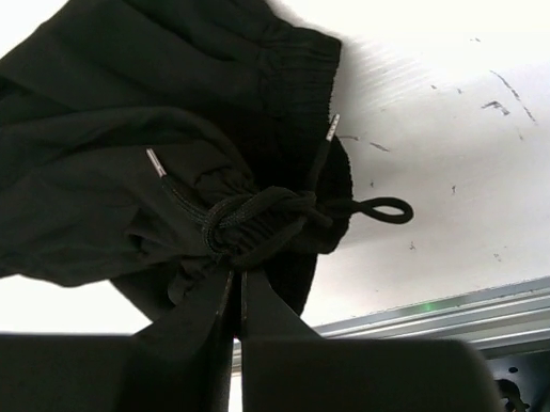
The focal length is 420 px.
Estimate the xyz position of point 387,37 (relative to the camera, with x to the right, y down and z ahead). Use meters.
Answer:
(0.063, -0.094, 0.237)

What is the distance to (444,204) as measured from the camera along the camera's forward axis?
0.904ft

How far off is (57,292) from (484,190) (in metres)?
0.38

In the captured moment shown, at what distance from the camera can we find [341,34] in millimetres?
240

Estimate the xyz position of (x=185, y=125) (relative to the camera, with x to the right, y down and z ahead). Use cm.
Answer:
(-4.8, -4.3, 22.4)

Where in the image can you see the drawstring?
(268, 211)

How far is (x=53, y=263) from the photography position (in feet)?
0.97

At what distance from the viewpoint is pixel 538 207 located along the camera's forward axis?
264mm

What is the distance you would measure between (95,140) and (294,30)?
0.419ft

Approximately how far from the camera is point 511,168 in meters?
0.26

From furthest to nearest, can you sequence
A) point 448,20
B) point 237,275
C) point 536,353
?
1. point 536,353
2. point 448,20
3. point 237,275

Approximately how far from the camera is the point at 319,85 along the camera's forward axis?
0.23 metres

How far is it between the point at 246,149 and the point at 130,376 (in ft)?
0.69

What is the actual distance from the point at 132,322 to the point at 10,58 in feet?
0.82

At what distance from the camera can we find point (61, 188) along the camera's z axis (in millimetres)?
248

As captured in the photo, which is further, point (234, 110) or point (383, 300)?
point (383, 300)

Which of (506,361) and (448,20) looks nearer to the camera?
(448,20)

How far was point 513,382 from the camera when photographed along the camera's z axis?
1.077 ft
